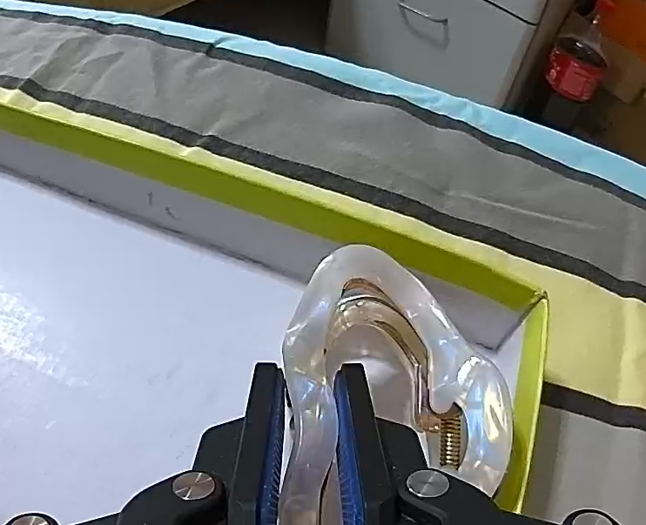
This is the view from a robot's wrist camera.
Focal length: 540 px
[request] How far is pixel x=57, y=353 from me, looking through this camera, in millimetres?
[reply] ~142 mm
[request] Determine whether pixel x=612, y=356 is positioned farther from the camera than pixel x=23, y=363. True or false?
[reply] True
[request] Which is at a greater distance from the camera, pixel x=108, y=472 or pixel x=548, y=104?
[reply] Pixel x=548, y=104
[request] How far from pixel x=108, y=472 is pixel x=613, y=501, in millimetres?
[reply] ~148 mm
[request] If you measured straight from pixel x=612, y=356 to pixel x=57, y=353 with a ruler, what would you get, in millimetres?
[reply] ~179 mm
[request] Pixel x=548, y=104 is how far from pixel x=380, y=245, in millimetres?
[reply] ~878 mm
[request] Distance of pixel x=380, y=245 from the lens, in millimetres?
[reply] ~145 mm
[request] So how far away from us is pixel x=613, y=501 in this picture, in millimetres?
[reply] ~137 mm
